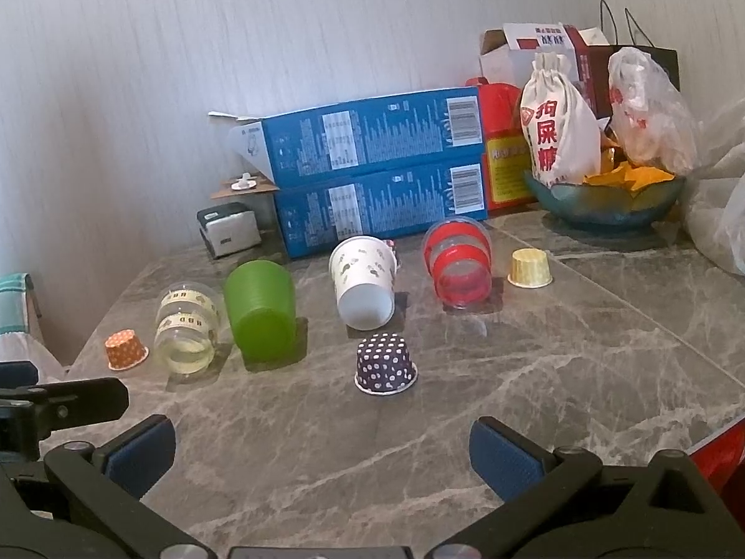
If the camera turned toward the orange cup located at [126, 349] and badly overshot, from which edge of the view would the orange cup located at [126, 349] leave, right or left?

Right.

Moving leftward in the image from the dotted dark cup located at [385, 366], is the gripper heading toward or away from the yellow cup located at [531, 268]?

Away from.

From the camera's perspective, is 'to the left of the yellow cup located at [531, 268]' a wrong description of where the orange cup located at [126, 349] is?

No.

